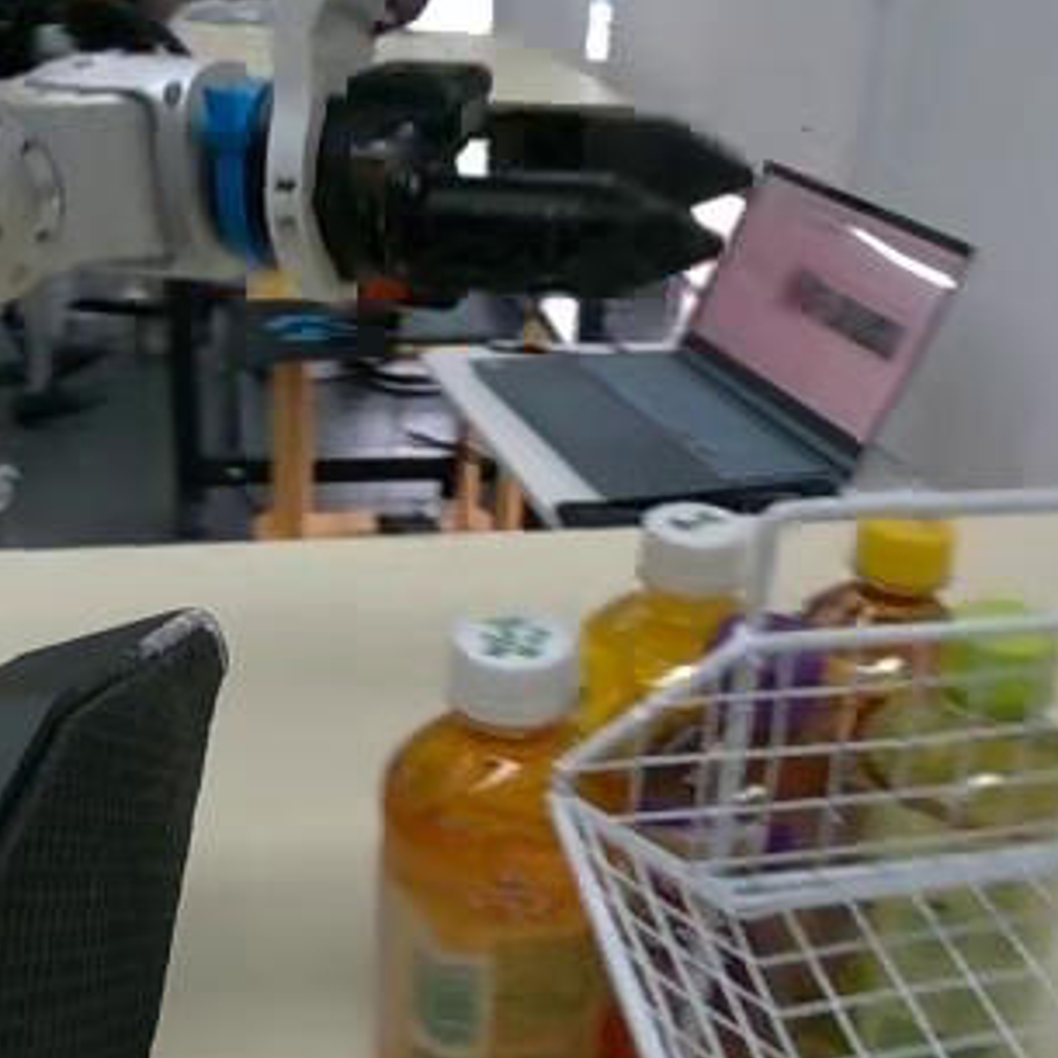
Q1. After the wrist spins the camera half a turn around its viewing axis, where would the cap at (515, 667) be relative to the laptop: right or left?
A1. right

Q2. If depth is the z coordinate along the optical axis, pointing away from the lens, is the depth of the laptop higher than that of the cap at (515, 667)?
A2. yes

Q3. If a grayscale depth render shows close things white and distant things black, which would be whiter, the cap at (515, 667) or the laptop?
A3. the cap

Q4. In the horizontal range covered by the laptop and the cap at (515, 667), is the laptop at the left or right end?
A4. right

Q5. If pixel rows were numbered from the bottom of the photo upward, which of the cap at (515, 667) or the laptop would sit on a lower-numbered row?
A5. the cap

